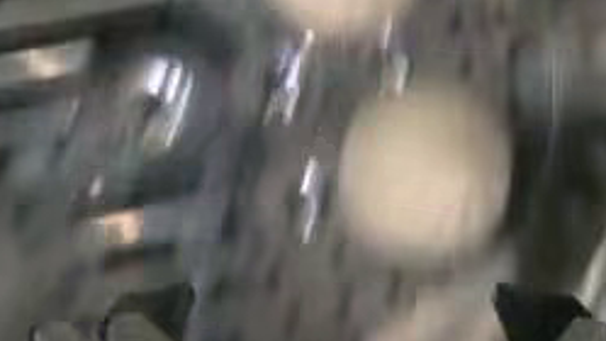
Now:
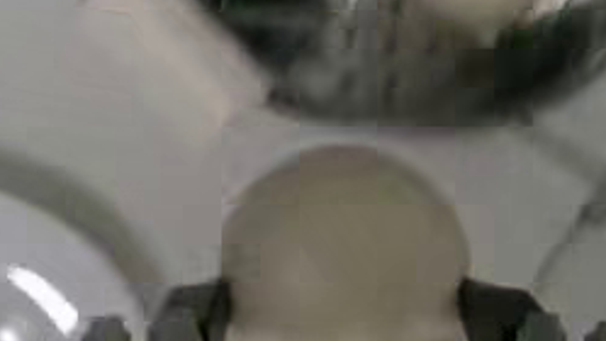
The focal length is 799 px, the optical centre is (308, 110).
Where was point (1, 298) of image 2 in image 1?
out of view
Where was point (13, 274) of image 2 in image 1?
out of view
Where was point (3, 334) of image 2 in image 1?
out of view
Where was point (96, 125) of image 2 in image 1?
out of view
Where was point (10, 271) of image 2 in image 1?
out of view
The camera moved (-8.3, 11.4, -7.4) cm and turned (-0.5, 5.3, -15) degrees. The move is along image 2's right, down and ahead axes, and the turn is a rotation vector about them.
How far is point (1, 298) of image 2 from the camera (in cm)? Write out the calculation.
Same point in image 1: out of view, so can't triangulate
Depth by eye ≈ 50.1 cm
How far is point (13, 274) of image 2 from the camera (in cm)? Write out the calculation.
Same point in image 1: out of view, so can't triangulate
Depth by eye ≈ 50.0 cm
